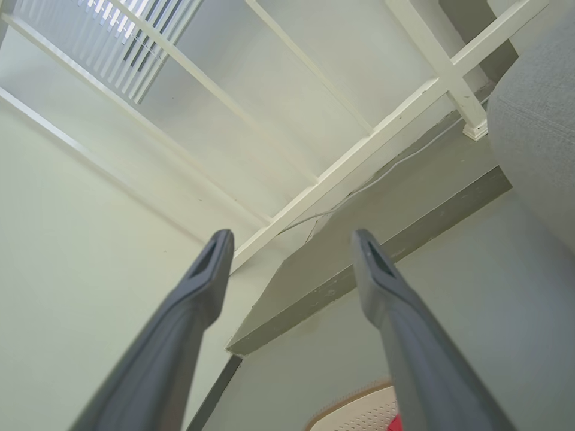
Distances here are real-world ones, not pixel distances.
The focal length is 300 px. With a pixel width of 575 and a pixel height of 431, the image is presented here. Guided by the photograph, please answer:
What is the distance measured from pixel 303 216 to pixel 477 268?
59.8 centimetres

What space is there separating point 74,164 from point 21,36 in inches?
15.14

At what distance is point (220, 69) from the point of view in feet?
2.904

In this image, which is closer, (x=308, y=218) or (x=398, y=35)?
(x=398, y=35)

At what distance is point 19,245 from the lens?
73.9cm

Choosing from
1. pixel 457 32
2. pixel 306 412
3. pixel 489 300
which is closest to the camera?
pixel 489 300

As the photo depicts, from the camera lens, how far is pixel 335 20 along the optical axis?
0.810m

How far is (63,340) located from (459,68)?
47.72 inches

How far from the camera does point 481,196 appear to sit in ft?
2.119

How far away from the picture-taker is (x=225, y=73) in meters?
0.892

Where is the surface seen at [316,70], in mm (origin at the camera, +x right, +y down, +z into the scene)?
(65, -325, 654)

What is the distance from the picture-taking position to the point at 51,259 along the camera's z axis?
0.776 metres

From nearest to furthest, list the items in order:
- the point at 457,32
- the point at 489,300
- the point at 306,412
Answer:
1. the point at 489,300
2. the point at 306,412
3. the point at 457,32

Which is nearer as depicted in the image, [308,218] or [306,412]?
[306,412]

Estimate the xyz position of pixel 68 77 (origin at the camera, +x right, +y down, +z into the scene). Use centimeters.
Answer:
(-63.5, -40.1, 81.0)

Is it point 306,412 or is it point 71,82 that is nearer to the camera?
point 306,412

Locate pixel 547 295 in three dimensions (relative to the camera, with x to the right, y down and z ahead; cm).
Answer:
(41.6, 12.8, 46.3)

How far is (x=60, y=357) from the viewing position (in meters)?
0.776

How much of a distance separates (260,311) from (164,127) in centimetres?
69.7

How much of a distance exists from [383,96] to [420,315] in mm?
968

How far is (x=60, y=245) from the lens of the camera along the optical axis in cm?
78.7

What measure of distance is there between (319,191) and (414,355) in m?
0.752

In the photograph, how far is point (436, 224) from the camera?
0.691 m
